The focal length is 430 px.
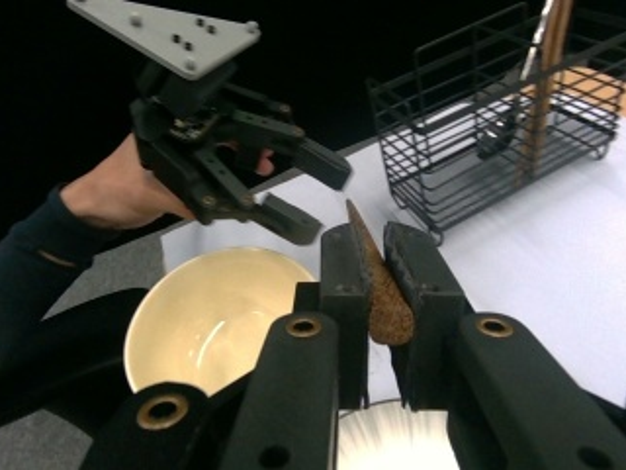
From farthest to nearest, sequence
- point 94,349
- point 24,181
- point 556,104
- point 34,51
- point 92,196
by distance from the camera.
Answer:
point 24,181
point 34,51
point 556,104
point 94,349
point 92,196

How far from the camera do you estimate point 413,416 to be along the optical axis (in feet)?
0.821

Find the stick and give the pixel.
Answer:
(376, 281)

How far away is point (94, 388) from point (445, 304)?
41.2 centimetres

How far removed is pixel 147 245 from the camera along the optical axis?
1606mm

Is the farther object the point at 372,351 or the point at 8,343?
the point at 8,343

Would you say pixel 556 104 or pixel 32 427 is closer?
pixel 556 104

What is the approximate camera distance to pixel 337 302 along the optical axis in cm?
7.6

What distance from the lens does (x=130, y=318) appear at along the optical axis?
1.364ft

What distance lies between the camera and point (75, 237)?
328mm

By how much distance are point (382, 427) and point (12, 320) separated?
0.296 m

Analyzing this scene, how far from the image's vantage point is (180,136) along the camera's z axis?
26.2 cm

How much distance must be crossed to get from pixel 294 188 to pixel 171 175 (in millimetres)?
251

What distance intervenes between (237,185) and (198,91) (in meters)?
0.059

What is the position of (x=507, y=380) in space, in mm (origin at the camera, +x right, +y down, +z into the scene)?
(26, 20, 56)

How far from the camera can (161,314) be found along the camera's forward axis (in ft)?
0.938

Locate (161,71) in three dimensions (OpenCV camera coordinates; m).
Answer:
(-0.085, -0.092, 0.243)

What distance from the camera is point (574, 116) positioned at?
0.410 m
